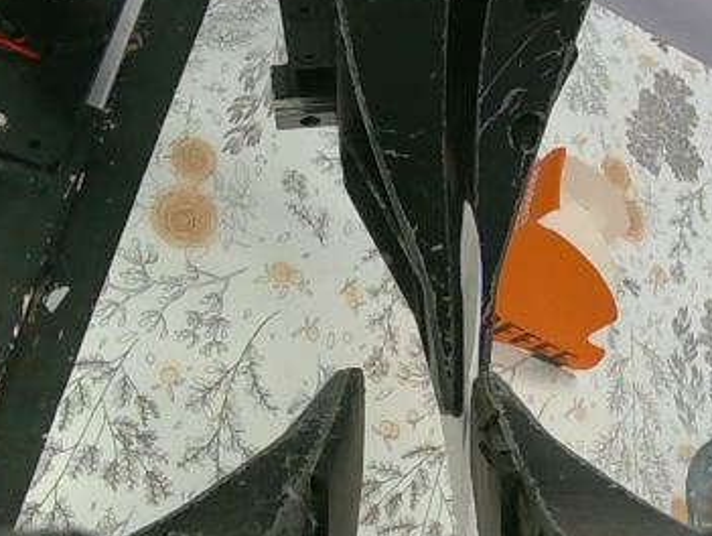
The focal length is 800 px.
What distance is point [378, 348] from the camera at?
roughly 19.8 in
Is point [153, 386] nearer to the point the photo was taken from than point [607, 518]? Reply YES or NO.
NO
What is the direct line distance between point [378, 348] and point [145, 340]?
roughly 5.6 in
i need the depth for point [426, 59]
roughly 6.3 in
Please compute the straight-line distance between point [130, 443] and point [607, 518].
roughly 15.0 in
